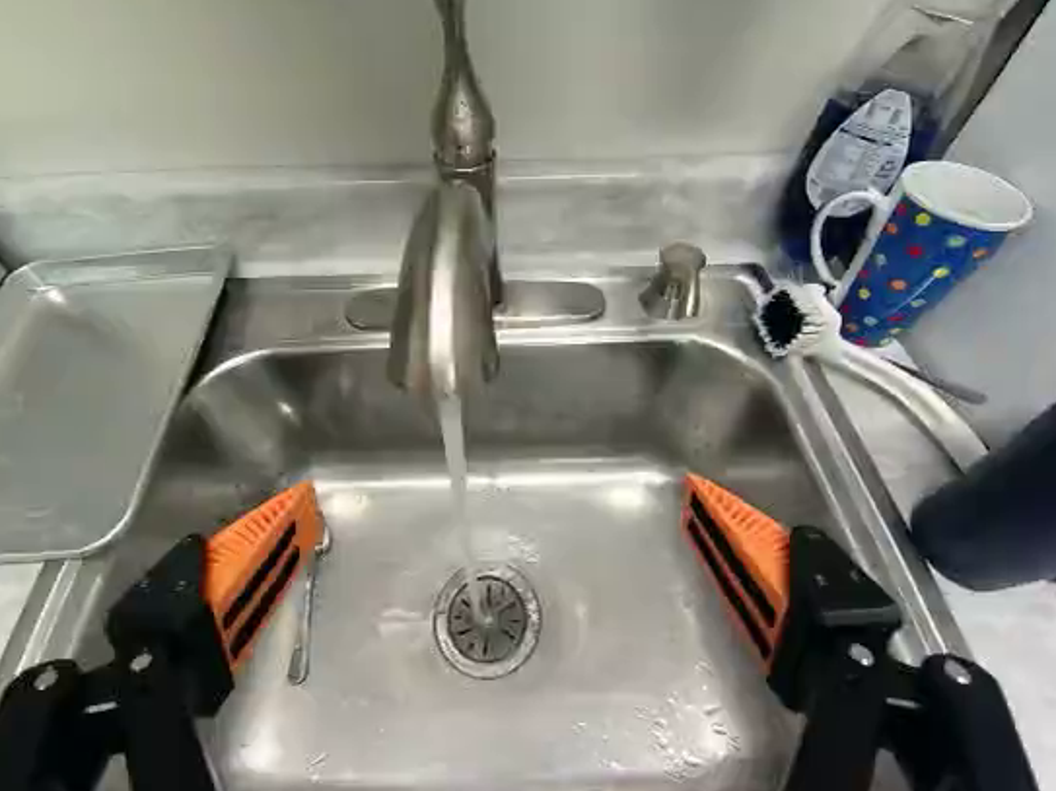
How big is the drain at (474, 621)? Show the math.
Real size ≈ 11.4 cm
Endpoints: (434, 621), (539, 621)
Size in the image = 539 - 434 = 105 px
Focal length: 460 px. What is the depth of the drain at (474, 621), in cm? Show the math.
Depth = focal length * real size / size in the image = 460 * 11.4 / 105 = 49.9 cm
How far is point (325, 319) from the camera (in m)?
0.47
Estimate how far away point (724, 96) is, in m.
0.42
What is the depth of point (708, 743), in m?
0.43
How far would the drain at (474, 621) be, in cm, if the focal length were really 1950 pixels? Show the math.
Depth = focal length * real size / size in the image = 1950 * 11.4 / 105 = 211.7 cm
